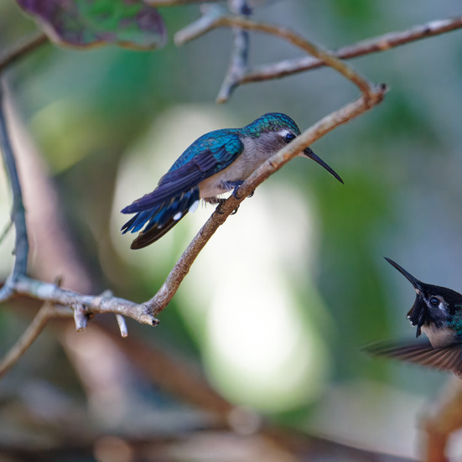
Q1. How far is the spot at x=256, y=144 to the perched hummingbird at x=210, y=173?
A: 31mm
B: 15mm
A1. B: 15mm

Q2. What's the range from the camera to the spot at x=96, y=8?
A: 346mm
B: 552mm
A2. A: 346mm

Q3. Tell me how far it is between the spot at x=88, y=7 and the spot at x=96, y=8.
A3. 3mm

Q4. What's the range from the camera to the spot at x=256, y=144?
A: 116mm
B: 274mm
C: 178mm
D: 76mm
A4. B: 274mm

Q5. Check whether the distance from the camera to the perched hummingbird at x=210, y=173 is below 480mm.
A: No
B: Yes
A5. B: Yes

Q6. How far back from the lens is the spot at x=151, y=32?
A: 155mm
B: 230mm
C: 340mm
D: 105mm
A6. C: 340mm

